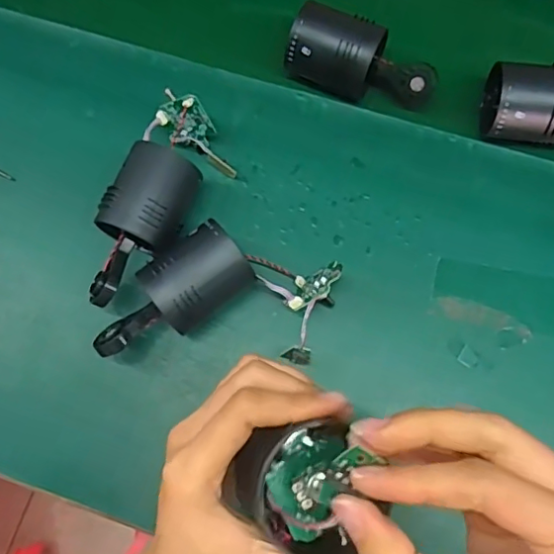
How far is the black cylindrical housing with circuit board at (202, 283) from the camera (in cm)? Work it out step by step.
Edges: (93, 345), (342, 267)
Physical size ≈ 18.0 cm
Size in pixels = √((342 - 93)² + (345 - 267)²) = 261 px
Focal length ≈ 570 px
Depth = focal length · physical size / size in pixels = 570 · 18.0 / 261 = 39.3 cm
